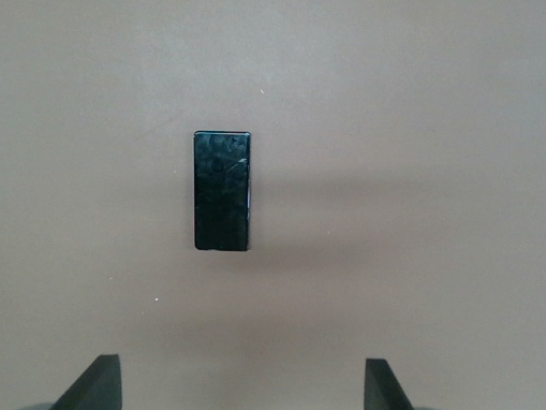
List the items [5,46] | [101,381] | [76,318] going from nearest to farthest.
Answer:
[101,381]
[5,46]
[76,318]

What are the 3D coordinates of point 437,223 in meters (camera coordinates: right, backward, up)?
(0.222, -0.559, -0.026)

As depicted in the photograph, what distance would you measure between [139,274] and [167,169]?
0.499ft

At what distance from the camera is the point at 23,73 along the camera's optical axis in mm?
513

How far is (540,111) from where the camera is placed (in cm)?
53.0

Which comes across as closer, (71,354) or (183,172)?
(183,172)

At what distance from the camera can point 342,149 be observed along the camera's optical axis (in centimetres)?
53.8

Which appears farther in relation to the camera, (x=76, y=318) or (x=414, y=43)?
(x=76, y=318)

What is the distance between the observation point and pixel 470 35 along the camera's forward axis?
0.51m

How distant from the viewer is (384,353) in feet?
1.96

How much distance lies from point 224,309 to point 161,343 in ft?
0.35

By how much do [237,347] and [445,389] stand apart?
0.32 m

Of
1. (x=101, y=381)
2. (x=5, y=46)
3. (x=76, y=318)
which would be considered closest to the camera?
(x=101, y=381)

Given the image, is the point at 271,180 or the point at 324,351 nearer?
the point at 271,180

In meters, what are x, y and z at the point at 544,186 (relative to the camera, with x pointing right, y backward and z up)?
(0.363, -0.551, 0.025)

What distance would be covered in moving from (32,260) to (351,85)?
48.4cm

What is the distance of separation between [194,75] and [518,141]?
0.42m

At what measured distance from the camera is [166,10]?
1.643ft

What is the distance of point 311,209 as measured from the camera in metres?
0.55

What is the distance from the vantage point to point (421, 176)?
0.55 m

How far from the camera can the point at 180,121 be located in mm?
529

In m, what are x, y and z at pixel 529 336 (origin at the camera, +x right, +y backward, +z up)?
(0.376, -0.597, -0.193)

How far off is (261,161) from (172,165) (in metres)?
0.12
